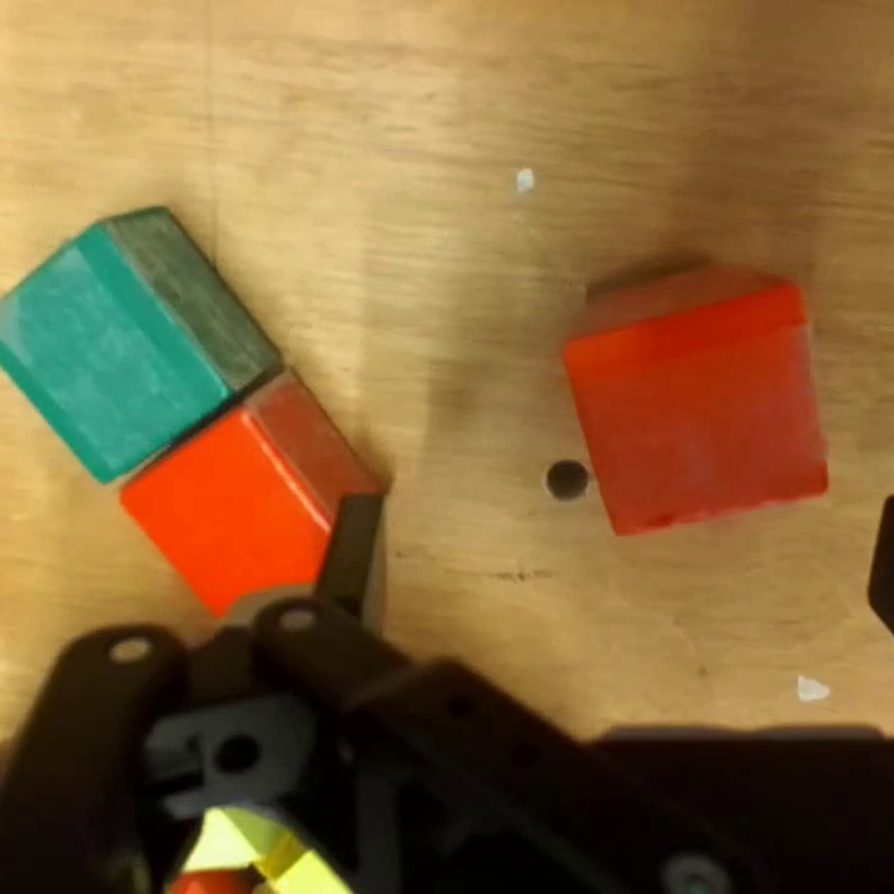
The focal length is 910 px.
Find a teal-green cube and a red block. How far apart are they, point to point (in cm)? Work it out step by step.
Teal-green cube: pixel (121, 337), depth ≈ 17.3 cm
Red block: pixel (689, 343), depth ≈ 15.5 cm
Difference across the image ≈ 10.4 cm
Depth difference = 17.3 - 15.5 = 1.8 cm
Straight-line distance = √(difference across the image² + depth difference²) = √(10.4² + 1.8²) = 10.6 cm
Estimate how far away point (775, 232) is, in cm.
17.8
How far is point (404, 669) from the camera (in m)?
0.098
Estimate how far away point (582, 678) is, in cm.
21.9
